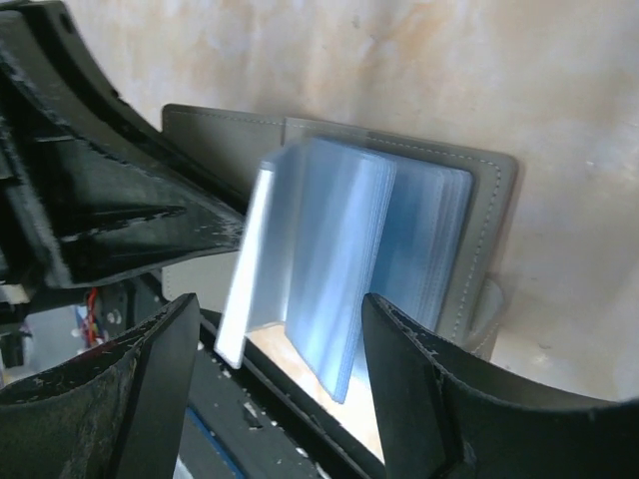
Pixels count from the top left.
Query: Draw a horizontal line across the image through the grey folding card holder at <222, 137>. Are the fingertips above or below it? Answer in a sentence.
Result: The fingertips appear below the grey folding card holder at <222, 137> in the image.
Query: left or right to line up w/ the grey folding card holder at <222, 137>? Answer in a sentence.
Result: Relative to the end effector, the grey folding card holder at <222, 137> falls on the left.
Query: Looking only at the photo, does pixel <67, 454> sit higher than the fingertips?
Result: No.
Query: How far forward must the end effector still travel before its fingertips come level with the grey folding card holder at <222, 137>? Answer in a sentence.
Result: In the gripper's forward direction, the gap from the tips to the grey folding card holder at <222, 137> measures 0.087 m.
